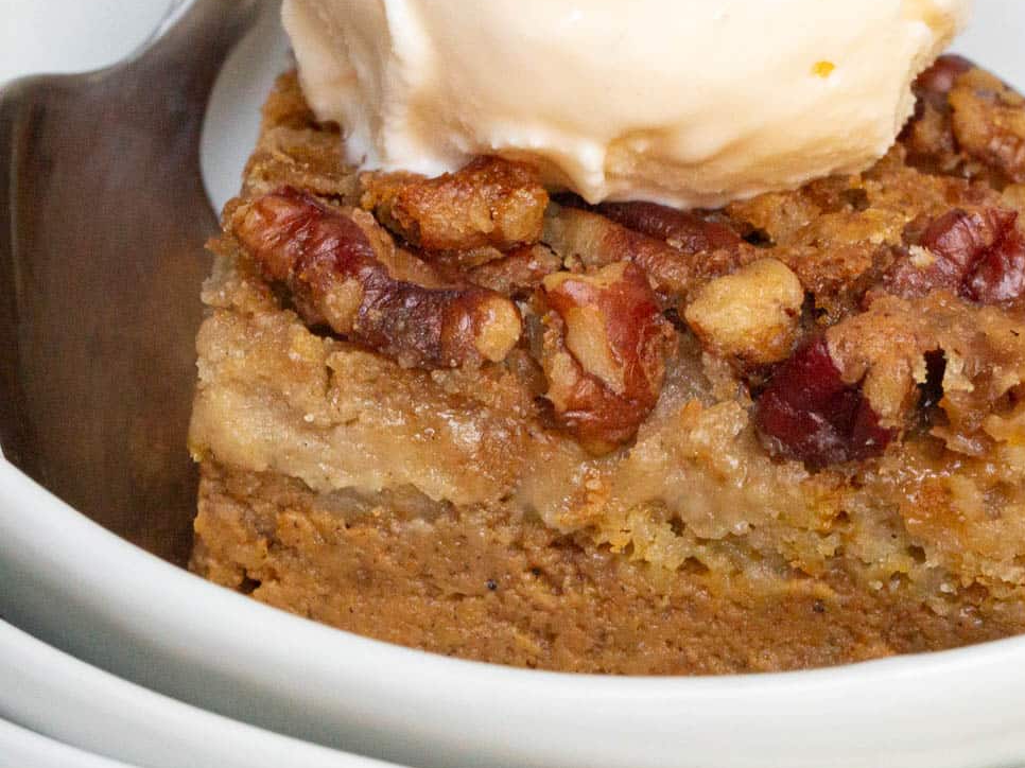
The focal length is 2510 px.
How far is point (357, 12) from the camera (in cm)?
18.8
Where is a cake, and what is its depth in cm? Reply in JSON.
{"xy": [667, 399], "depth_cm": 18.1}
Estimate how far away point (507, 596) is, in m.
0.184
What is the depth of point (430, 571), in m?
0.184
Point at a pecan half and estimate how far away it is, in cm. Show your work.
Location: (368, 285)
Opposite edges: (230, 216), (503, 356)
Size in pixels = √((503 − 230)² + (356 − 216)²) = 307 px
Real size ≈ 2.2 cm
Distance from the camera = focal length × real size ÷ size in pixels = 2510 × 2.2 ÷ 307 = 18.0 cm
